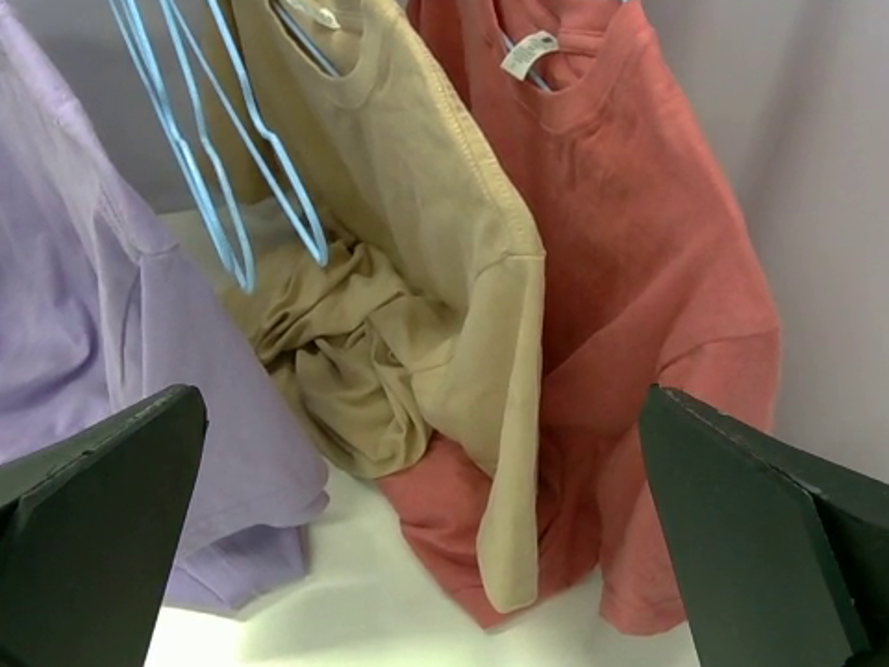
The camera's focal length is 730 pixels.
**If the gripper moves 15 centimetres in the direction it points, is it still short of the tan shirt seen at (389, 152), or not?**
yes

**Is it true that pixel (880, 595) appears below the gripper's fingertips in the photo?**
yes

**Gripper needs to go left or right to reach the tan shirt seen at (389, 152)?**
left

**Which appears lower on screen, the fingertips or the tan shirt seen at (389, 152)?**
the fingertips

